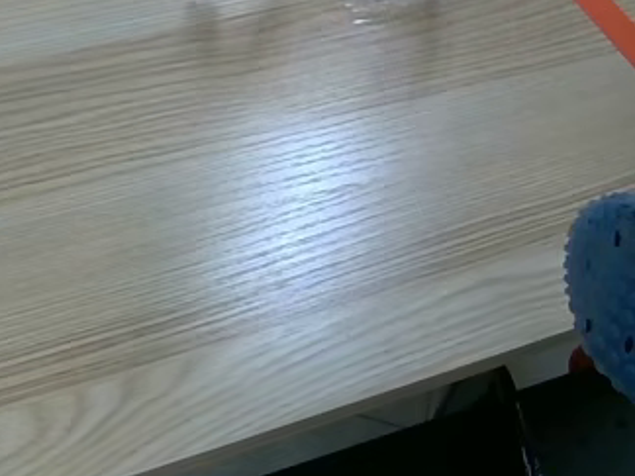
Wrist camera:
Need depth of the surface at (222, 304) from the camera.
295 mm
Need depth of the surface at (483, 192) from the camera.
340 mm
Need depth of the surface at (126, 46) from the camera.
359 mm
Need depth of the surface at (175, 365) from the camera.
279 mm
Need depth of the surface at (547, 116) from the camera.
369 mm
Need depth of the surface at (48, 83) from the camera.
340 mm
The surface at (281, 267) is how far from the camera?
307 mm
